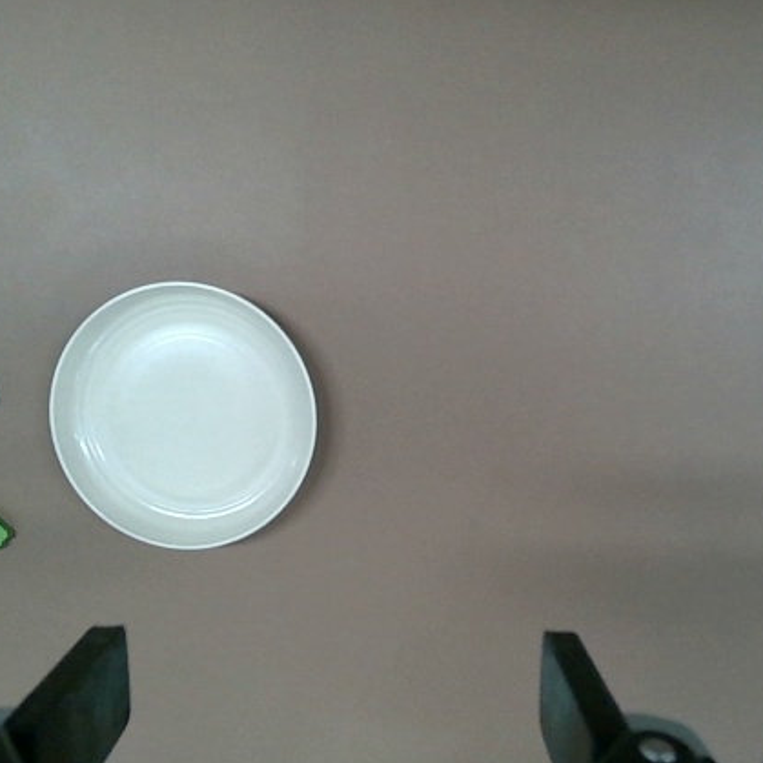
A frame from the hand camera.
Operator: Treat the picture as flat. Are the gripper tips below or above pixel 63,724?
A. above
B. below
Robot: A
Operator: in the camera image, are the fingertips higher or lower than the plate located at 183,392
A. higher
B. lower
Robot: B
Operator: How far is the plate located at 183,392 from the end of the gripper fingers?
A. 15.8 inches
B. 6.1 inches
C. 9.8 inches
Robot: A
